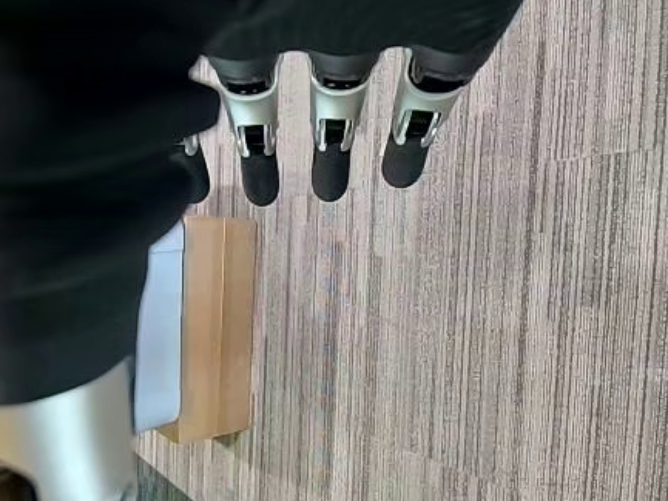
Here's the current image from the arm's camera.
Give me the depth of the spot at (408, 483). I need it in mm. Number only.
744

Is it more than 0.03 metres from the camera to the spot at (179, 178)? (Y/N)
Y

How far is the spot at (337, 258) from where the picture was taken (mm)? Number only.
824

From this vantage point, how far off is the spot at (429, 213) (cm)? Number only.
69.5

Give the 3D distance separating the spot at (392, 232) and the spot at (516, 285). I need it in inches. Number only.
7.8

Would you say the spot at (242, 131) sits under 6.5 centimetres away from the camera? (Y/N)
N

